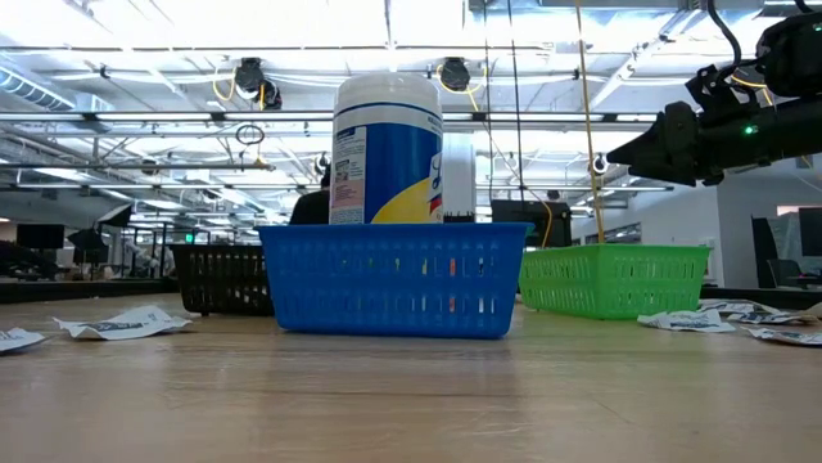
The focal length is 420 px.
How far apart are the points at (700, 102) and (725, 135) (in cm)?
4.9
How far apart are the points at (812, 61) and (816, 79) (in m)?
0.018
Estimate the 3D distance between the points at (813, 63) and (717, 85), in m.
0.075
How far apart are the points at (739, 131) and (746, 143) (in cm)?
1.4
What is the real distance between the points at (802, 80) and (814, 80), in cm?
0.9
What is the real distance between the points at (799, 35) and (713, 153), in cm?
12.7
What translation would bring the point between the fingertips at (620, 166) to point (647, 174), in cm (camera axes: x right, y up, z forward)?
4.2, -0.8, 1.2
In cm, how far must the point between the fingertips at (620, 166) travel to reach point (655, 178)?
5.1
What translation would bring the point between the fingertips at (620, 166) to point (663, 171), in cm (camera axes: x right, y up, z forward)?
5.6, -0.6, 0.2
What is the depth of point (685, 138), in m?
0.415
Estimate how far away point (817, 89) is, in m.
0.424
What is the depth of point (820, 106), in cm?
39.7
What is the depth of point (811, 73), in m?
0.402
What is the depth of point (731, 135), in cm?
44.2
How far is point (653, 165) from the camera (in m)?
0.465
